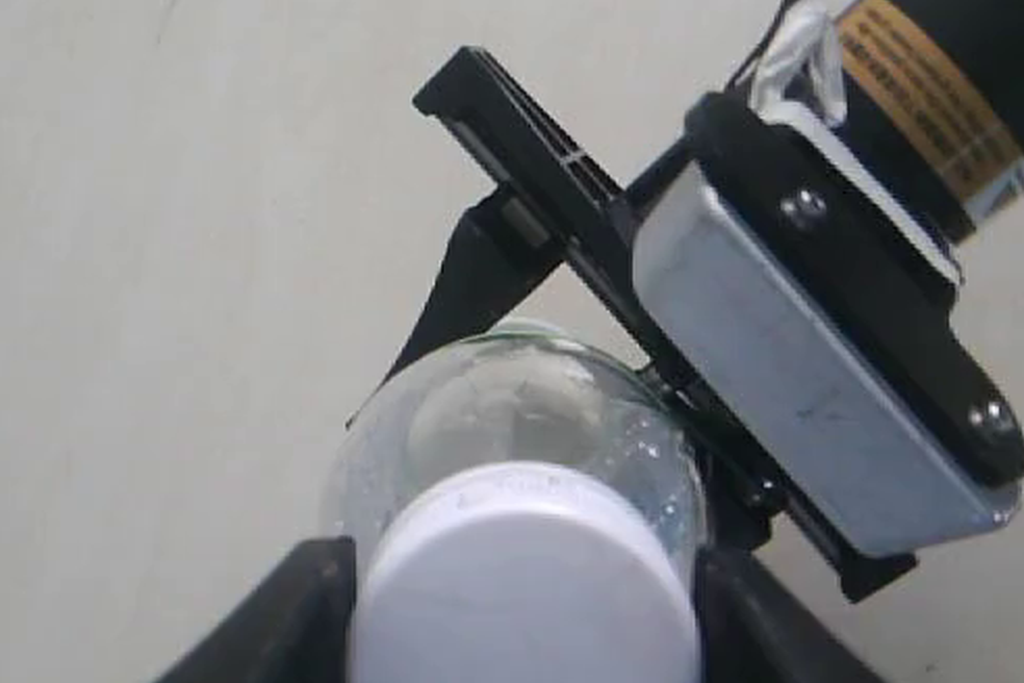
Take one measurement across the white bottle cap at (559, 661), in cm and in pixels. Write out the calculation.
True size ≈ 3.4 cm
Endpoints: (350, 661), (698, 661)
Size in pixels = 698 - 350 = 348 px
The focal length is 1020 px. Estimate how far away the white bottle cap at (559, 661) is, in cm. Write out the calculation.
Distance from the camera = focal length · true size / size in pixels = 1020 · 3.4 / 348 = 10.0 cm
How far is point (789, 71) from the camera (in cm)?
19.9
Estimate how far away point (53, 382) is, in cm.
37.9
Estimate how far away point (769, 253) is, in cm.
16.1
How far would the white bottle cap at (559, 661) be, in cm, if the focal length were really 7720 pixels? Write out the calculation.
Distance from the camera = focal length · true size / size in pixels = 7720 · 3.4 / 348 = 75.4 cm
